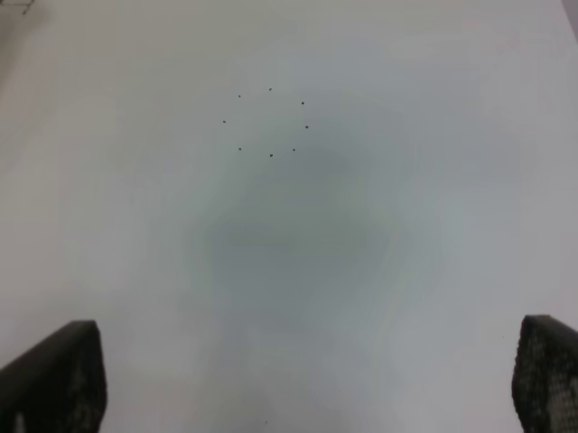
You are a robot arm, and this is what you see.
straight-line distance the surface at <387, 290> to the surface at <47, 404>: 0.308 metres
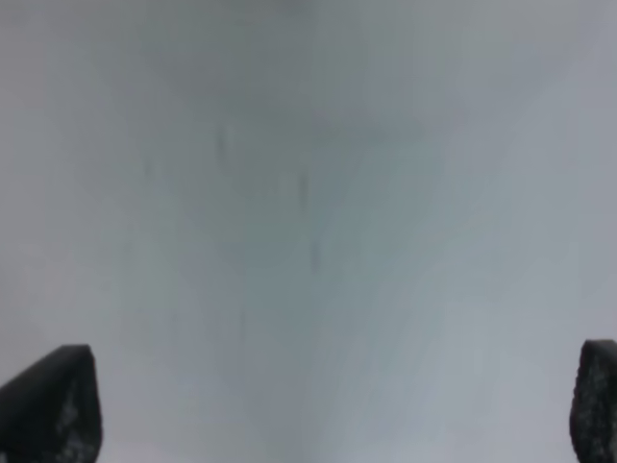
straight-line distance the surface at <154, 112> to the surface at <142, 332>: 0.080 metres
